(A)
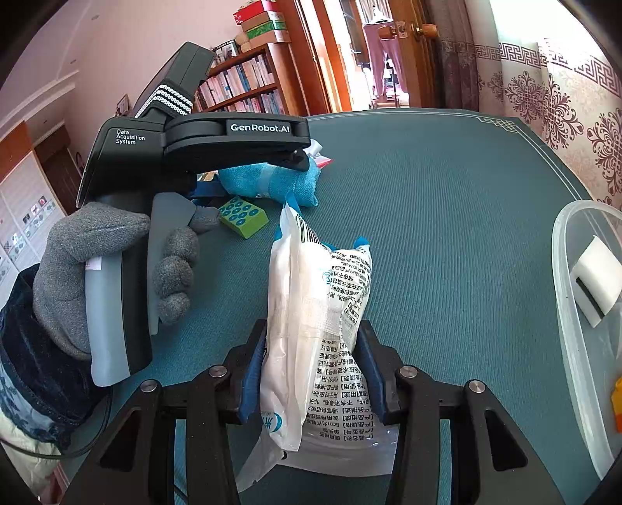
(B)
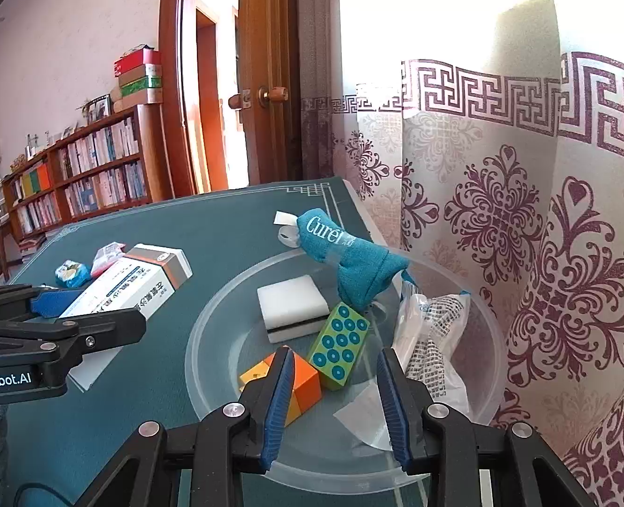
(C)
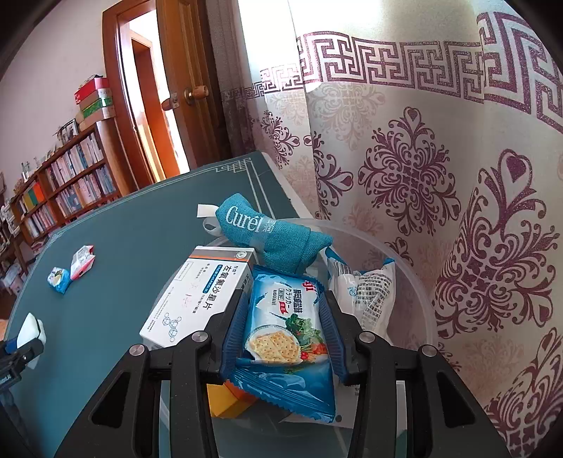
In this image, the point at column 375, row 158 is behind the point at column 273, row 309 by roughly 96 millimetres.
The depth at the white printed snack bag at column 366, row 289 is 139 millimetres.
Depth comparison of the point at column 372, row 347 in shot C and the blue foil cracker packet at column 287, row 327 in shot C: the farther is the blue foil cracker packet at column 287, row 327 in shot C.
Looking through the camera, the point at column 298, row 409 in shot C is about 75 millimetres away.
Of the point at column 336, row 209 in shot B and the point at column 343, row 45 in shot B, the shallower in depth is the point at column 336, row 209 in shot B.
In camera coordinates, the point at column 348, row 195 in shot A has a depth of 218 millimetres.
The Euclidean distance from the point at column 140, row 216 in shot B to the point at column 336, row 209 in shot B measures 421 millimetres.
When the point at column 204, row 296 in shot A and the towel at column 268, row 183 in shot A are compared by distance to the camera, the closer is the point at column 204, row 296 in shot A.
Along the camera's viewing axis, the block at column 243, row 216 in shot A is 214 millimetres out.
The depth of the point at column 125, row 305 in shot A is 93 millimetres.
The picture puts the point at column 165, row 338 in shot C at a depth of 120 millimetres.
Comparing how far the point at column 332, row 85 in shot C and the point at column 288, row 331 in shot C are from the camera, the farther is the point at column 332, row 85 in shot C.
